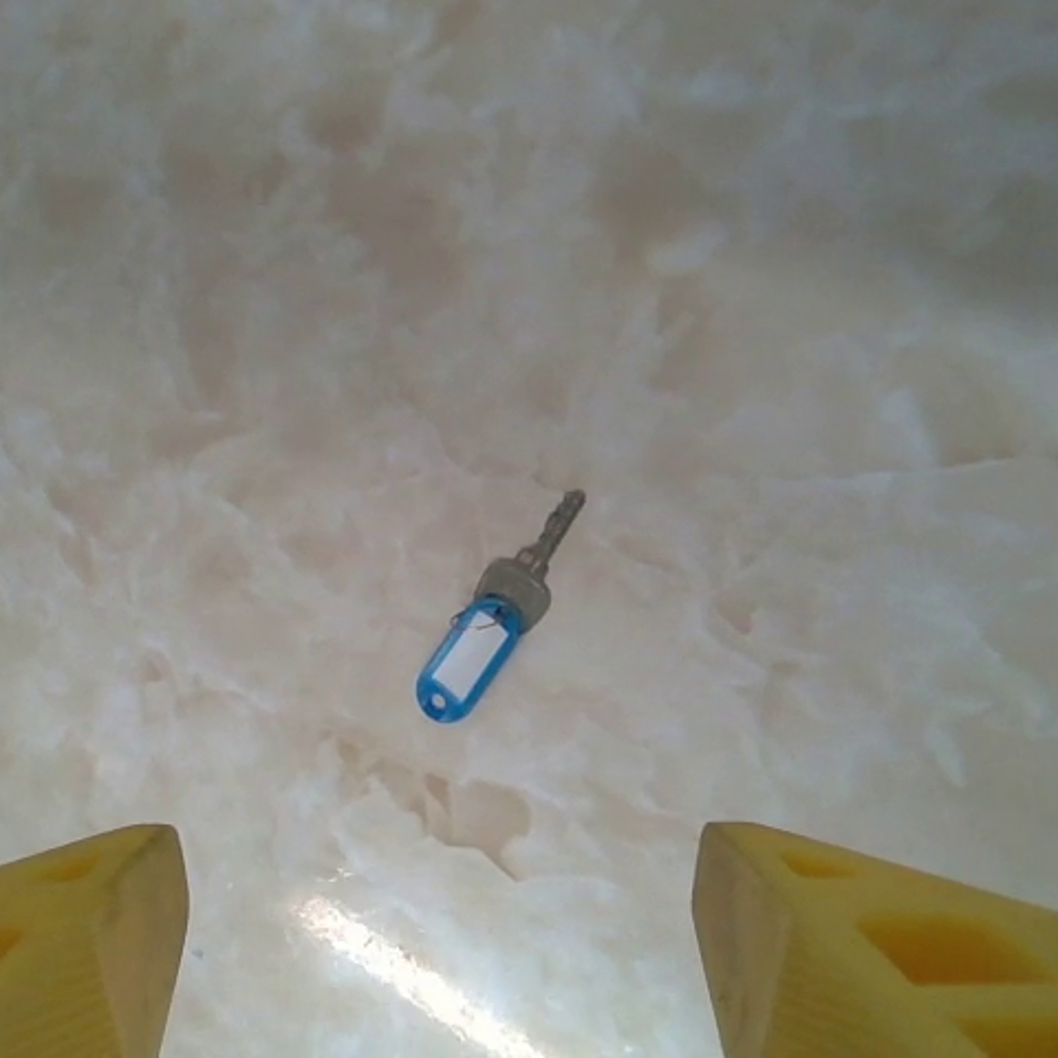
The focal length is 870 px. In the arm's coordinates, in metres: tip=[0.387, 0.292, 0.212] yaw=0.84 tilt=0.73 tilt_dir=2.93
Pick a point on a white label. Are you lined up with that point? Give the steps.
White label: pixel (472, 649)
Going straight down, the gripper lands at: (690, 748)
Gap right in the image ~ -0.070 m
Gap up in the image ~ 0.032 m
Image right, in the arm's axes = (cos(yaw), sin(yaw)) = (cos(0.84), sin(0.84)) = (0.667, 0.745)
Image up, in the arm's axes = (-sin(yaw), cos(yaw)) = (-0.745, 0.667)
Move = gap right * image right + gap up * image up = -0.070 * (0.667, 0.745) + 0.032 * (-0.745, 0.667) = (-0.071, -0.031) m
Target = tip + move = (0.387, 0.292) + (-0.071, -0.031) = (0.316, 0.261) m
Distance to move = sqrt((-0.071)**2 + (-0.031)**2) = 0.077 m
Lined up (within 0.02 m)? 0.077 >= 0.02, so no
